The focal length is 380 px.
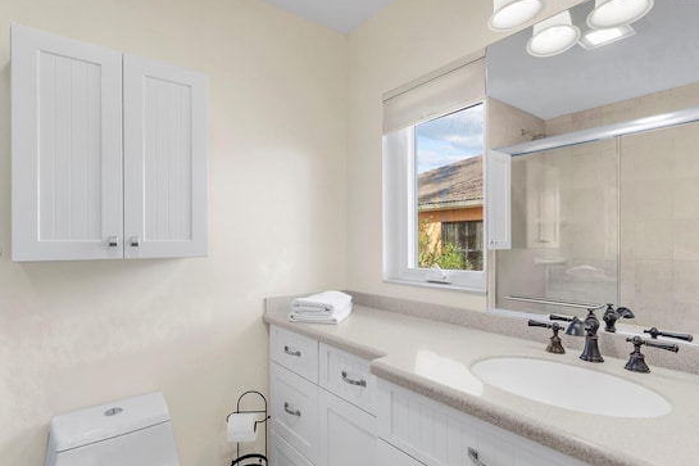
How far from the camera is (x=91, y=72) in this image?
4.42 feet

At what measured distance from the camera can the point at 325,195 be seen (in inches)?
89.3

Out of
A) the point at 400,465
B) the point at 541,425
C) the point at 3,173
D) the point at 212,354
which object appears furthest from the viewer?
the point at 212,354

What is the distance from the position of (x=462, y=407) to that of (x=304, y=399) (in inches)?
36.2

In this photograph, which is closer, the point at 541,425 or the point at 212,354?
the point at 541,425

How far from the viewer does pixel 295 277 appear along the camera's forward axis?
2116mm

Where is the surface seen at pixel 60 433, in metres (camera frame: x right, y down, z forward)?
(-1.02, 0.71, 1.34)

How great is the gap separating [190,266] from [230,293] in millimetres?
235

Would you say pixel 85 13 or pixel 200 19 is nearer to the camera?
pixel 85 13

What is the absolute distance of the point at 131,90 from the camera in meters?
1.42

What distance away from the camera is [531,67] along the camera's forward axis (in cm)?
146

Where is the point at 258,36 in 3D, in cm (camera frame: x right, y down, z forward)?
(-48, -102, 201)

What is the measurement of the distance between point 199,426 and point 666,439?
68.5 inches

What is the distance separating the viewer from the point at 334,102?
7.62ft

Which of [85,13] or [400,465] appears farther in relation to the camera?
[85,13]

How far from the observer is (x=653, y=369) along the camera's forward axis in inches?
43.6

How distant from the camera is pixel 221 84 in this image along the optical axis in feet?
6.17

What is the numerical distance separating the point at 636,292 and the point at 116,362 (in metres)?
1.93

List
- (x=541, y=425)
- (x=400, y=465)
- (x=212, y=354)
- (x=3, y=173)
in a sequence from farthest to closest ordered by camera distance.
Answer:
(x=212, y=354) → (x=3, y=173) → (x=400, y=465) → (x=541, y=425)

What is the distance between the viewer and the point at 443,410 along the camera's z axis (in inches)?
39.6

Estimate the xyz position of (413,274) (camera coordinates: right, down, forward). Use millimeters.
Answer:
(347, 223, 2073)

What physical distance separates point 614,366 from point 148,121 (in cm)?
177

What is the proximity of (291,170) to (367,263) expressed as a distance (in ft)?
2.23
